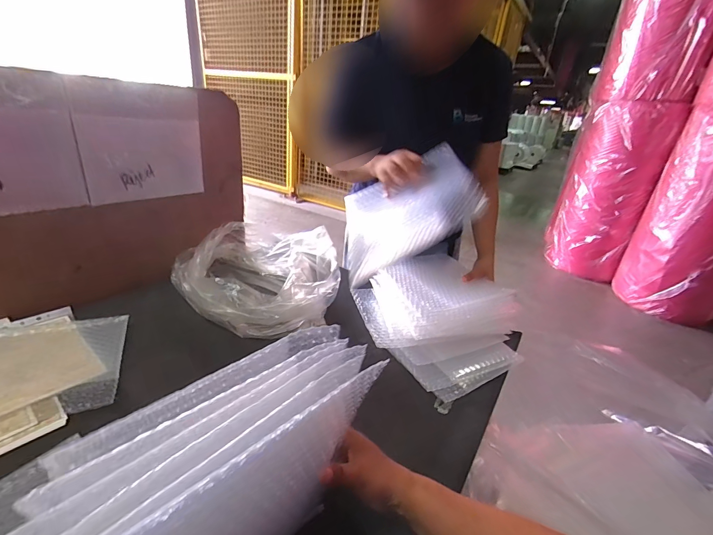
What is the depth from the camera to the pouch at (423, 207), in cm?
58.0
